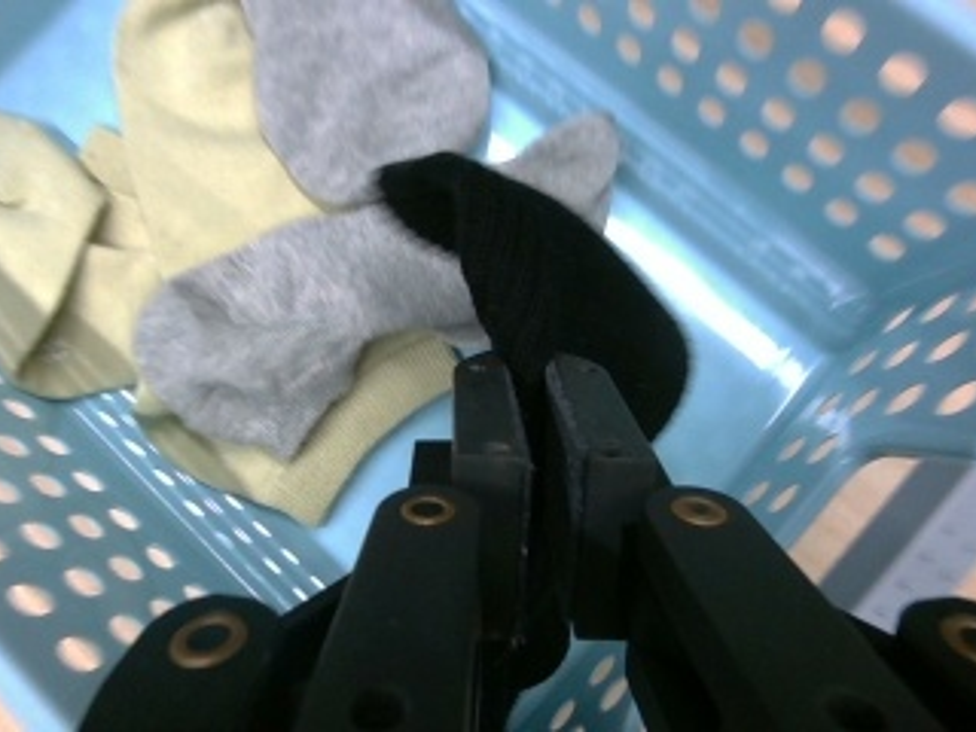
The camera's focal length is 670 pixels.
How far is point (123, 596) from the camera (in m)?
0.153
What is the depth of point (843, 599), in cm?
11.2
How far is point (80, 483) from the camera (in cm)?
17.8
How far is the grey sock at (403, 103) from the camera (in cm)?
20.8
